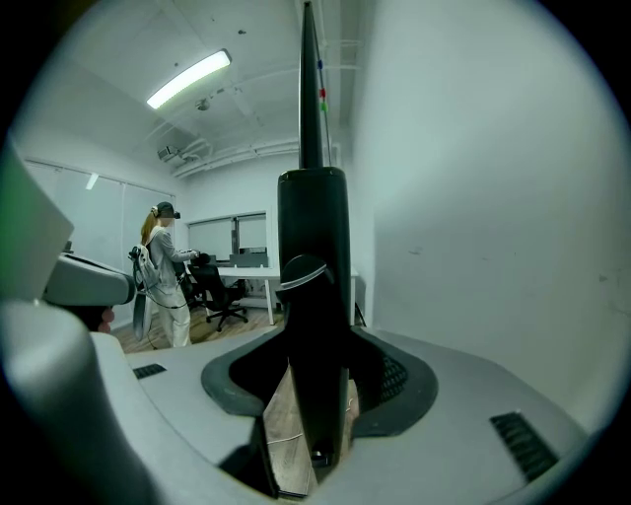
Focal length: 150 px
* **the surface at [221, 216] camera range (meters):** 2.70
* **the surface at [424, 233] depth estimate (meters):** 0.61
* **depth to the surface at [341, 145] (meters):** 2.54
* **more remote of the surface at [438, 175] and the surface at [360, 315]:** surface at [360, 315]
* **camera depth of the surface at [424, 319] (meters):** 0.59
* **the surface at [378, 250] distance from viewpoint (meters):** 1.35
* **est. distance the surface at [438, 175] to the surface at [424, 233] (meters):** 0.27
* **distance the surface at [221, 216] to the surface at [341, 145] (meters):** 2.79
